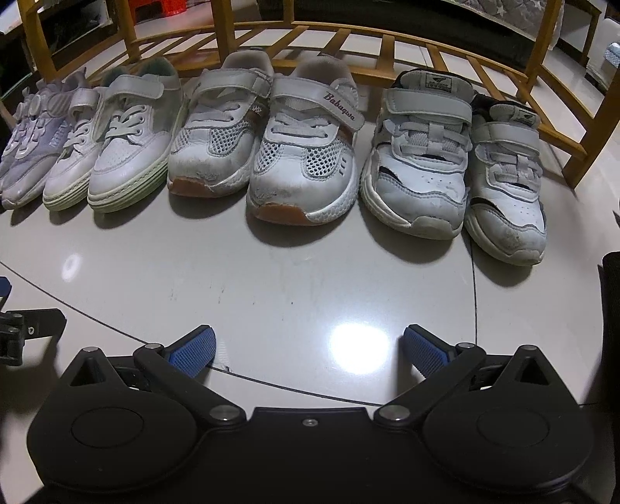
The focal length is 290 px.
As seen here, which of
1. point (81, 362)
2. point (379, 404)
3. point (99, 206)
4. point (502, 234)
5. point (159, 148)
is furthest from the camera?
point (159, 148)

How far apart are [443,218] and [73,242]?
0.907 feet

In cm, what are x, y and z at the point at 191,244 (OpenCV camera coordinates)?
(-7.9, -0.8, 18.2)

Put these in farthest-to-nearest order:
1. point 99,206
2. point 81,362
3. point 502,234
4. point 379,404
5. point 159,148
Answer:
point 159,148 > point 99,206 > point 502,234 > point 379,404 > point 81,362

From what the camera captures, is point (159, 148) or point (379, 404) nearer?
point (379, 404)

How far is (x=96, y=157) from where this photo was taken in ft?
0.663

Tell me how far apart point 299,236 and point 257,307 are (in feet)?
0.176

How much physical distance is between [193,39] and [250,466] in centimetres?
73.4

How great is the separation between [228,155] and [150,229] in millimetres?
79

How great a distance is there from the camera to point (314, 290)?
0.545ft

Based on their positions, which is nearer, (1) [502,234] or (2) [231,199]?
(1) [502,234]

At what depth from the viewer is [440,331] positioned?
0.152m

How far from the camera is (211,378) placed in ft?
0.452

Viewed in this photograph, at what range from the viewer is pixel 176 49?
44.8 cm

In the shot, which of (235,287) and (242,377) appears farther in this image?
(235,287)

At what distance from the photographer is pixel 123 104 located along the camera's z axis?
0.614 ft

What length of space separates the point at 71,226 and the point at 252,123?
184 mm

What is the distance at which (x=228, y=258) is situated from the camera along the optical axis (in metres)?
0.176

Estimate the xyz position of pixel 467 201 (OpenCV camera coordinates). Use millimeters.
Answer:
(109, -39, 180)

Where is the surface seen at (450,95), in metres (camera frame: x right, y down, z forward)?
(0.090, -0.104, 0.150)

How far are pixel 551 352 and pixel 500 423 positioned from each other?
16.0 cm

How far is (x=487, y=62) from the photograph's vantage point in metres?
0.313

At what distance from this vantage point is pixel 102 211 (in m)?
0.180
